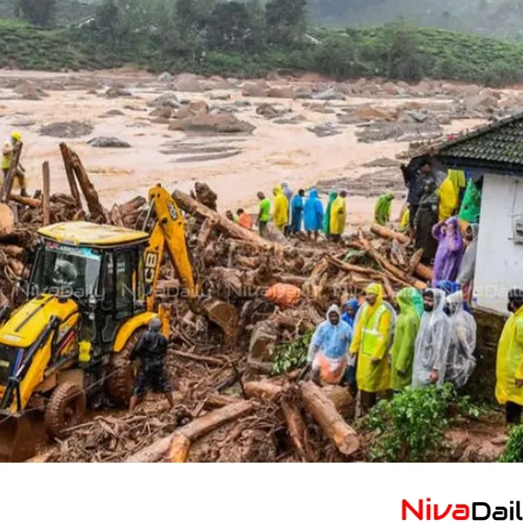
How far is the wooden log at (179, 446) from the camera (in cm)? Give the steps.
Edges: (180, 433), (172, 462)
Physical span: about 27.5 cm
Span in pixels = sqrt((180 - 172)^2 + (462 - 433)^2) = 30 px
Focal length: about 1080 px
Depth = focal length * physical span / span in pixels = 1080 * 27.5 / 30 = 990.0 cm
